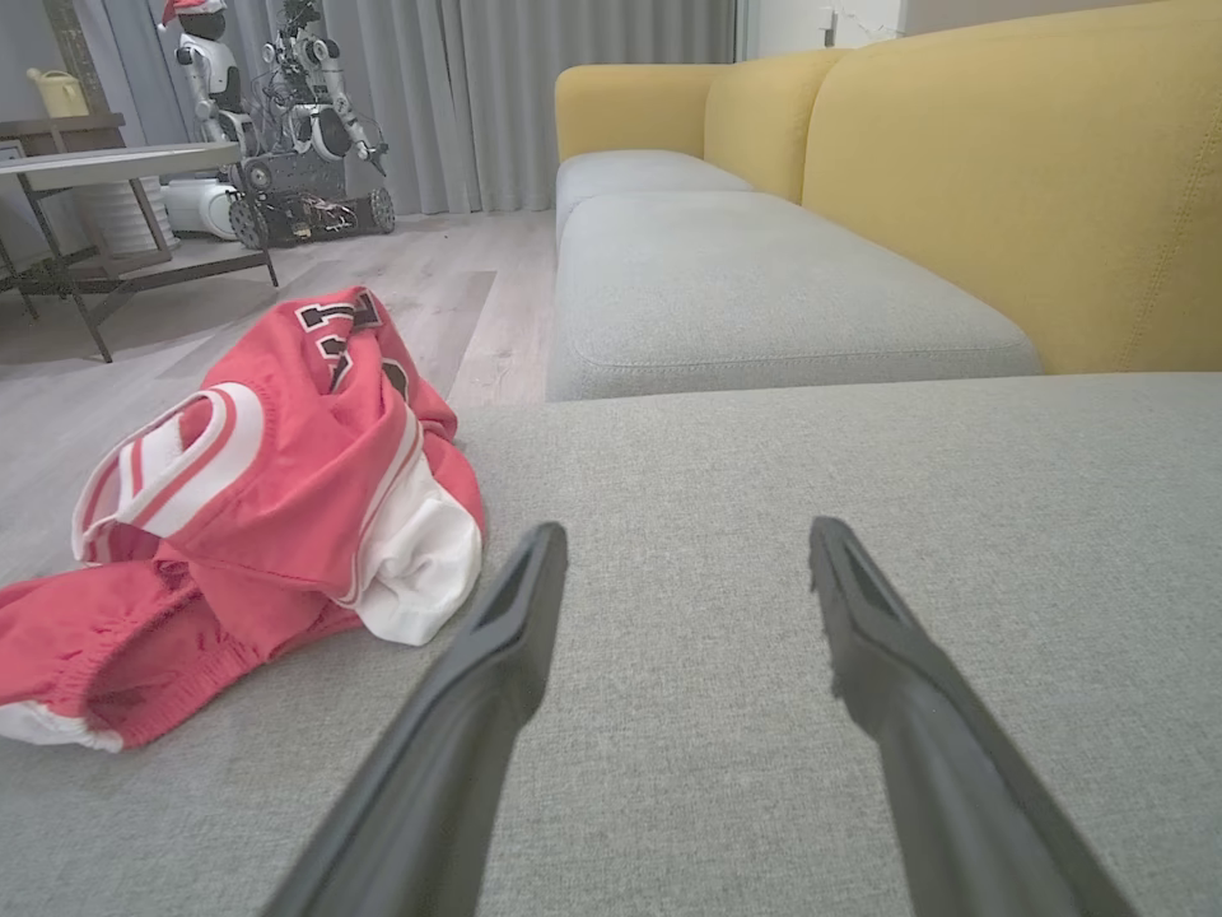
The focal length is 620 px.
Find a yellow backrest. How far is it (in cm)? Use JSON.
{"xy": [1116, 191], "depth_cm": 64.3}
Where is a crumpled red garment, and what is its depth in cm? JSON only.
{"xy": [265, 498], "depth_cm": 21.9}
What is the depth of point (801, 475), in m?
0.355
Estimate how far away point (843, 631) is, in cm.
8.4
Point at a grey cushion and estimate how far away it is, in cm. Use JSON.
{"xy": [1080, 600], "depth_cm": 26.8}
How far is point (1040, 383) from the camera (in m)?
0.490
